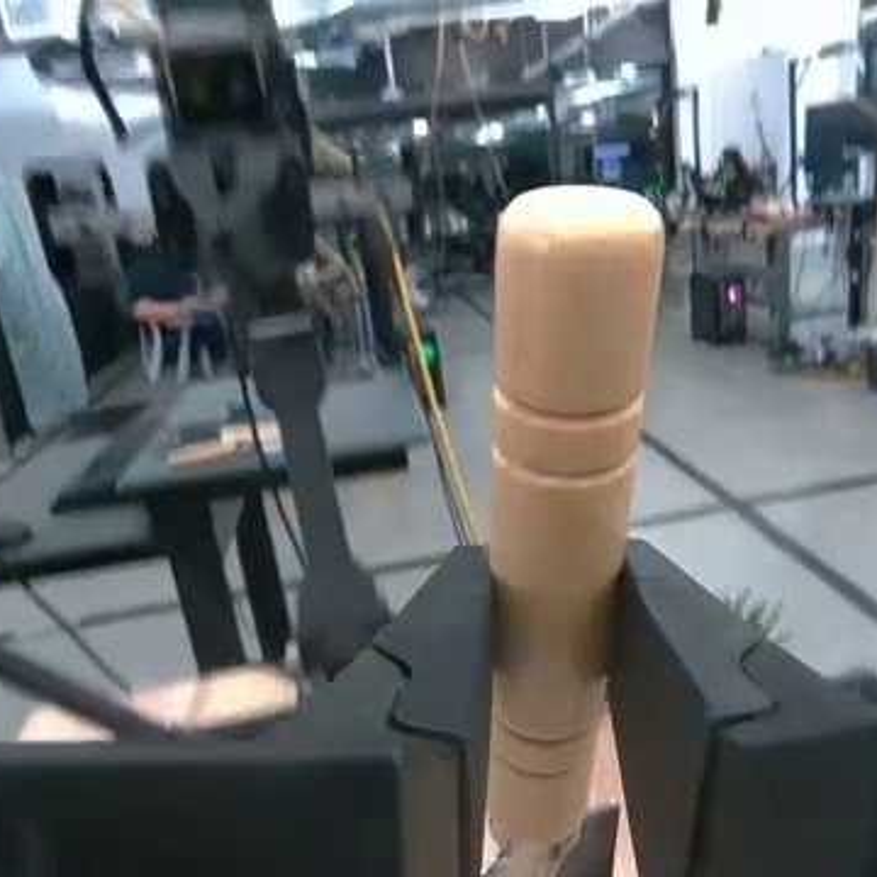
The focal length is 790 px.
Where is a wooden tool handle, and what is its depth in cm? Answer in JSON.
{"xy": [581, 239], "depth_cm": 7.3}
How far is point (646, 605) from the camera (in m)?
0.084
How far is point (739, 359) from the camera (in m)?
5.173
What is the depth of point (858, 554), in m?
2.681
